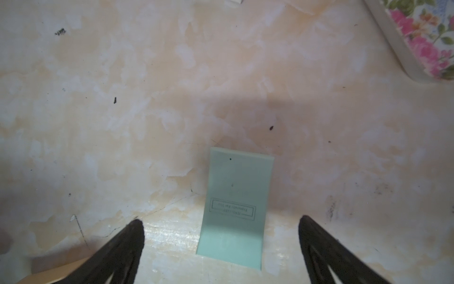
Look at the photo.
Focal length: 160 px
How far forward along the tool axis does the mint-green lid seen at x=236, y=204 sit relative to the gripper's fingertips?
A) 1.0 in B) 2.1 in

A) 1.0 in

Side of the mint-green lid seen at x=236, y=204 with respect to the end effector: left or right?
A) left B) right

B) right

